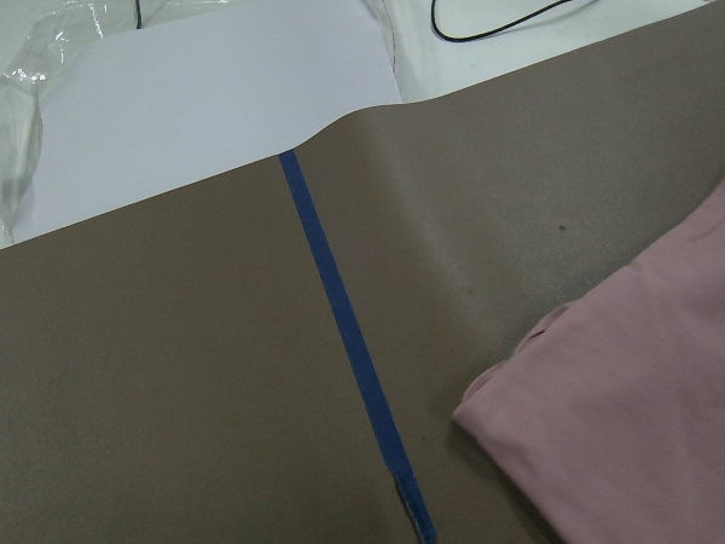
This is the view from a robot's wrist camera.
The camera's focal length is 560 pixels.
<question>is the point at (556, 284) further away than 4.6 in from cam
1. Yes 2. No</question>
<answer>1</answer>
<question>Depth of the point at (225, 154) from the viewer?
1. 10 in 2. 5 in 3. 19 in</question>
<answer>3</answer>
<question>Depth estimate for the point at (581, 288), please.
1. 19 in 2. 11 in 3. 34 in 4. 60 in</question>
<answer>2</answer>
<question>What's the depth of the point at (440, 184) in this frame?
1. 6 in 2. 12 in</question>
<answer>2</answer>
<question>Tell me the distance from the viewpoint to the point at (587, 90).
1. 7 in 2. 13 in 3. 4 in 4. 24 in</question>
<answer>2</answer>
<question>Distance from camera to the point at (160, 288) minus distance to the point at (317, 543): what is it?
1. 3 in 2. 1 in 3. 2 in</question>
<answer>1</answer>
